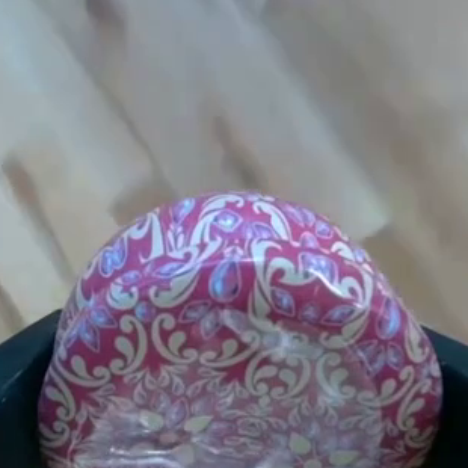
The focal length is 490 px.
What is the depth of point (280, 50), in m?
0.288
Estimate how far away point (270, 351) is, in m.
0.069
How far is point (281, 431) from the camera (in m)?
0.073
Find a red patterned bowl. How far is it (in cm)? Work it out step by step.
Position in the image: (240, 394)
Edges: (55, 353), (432, 353)
Size in the image = 432 - 55 = 377 px
True size ≈ 5.6 cm
Distance = focal length × true size / size in the image = 490 × 5.6 / 377 = 7.3 cm
